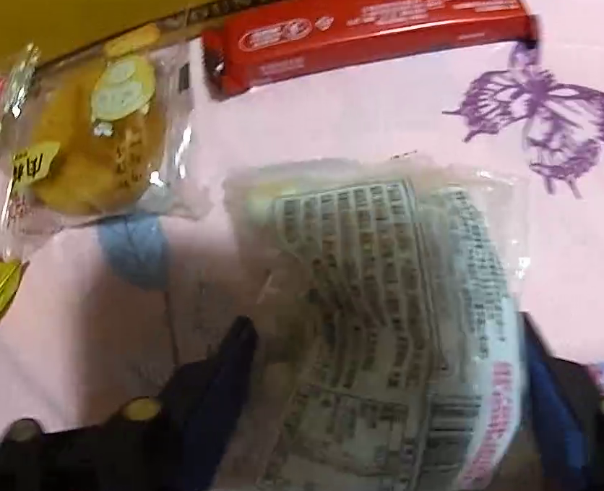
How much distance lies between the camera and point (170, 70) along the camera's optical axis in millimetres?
142

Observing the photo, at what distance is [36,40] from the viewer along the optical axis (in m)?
0.136

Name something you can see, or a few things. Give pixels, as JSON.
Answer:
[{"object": "printed clear nut bag", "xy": [381, 313]}]

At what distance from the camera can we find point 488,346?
0.081 m

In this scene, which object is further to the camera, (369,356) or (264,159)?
(264,159)

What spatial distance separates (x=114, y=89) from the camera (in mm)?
130

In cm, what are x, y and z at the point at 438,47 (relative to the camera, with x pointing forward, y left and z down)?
(13.7, -4.6, -6.9)

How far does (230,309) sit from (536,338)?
0.086 m

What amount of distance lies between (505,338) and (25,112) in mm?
176

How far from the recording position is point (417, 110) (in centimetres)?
13.8

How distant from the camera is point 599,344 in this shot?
4.29 inches

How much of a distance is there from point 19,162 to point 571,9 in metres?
0.221

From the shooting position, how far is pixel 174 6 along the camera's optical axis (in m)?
0.136

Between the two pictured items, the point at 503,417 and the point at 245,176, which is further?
the point at 245,176

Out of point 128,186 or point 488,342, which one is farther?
point 128,186

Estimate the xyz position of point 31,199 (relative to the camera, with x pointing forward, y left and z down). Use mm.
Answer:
(130, 93, -13)

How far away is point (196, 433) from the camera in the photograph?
80mm
